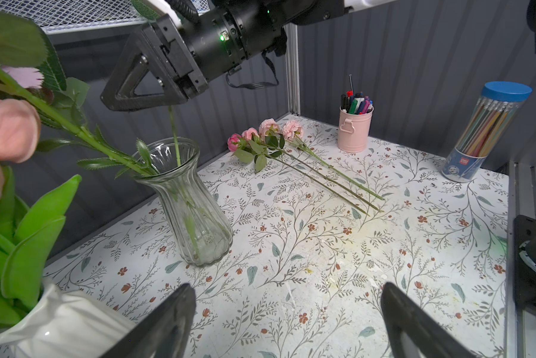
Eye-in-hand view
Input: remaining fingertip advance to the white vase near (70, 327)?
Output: About 51 mm, forward only.
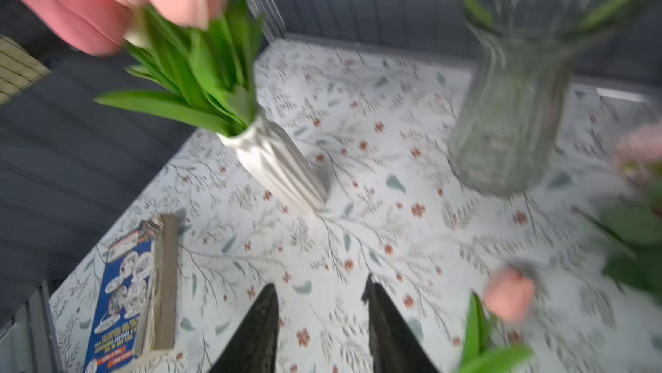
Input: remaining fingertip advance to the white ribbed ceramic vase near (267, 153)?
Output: About 170 mm, forward only.
